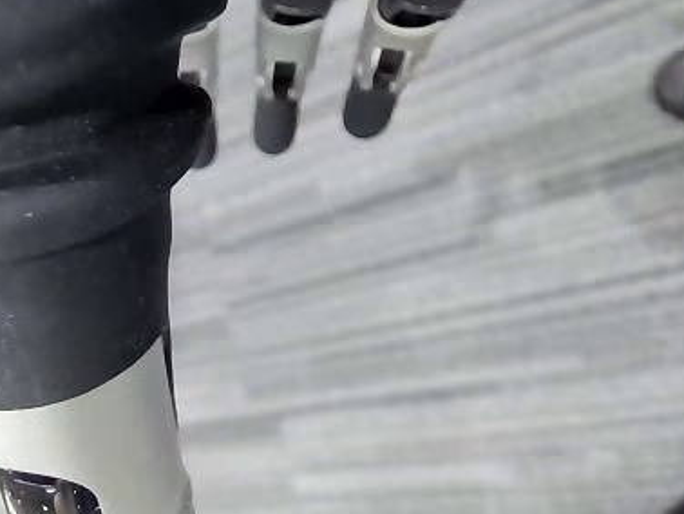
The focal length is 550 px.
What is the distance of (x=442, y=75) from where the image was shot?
0.581 metres

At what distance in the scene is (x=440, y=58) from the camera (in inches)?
22.84

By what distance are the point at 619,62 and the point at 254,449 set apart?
0.558 meters

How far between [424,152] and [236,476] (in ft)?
1.460

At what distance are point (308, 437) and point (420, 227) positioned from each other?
274 millimetres

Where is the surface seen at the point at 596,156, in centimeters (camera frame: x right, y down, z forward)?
(23.1, -9.5, 55.3)

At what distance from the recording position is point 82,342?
5.8cm

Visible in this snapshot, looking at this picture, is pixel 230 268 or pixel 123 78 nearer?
pixel 123 78

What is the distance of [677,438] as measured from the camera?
0.560m

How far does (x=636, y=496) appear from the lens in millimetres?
573

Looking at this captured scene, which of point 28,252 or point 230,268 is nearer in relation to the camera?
point 28,252

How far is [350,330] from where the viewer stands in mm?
629

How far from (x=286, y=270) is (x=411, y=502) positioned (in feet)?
0.915

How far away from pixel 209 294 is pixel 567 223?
15.63 inches

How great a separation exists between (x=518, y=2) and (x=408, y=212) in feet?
0.751

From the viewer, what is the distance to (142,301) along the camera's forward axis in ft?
0.203

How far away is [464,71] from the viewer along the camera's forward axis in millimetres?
575

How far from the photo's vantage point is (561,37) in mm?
551

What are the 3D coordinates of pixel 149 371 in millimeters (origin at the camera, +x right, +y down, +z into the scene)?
(-25, 15, 71)

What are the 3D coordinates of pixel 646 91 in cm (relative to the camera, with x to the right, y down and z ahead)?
(26.8, -15.0, 53.8)
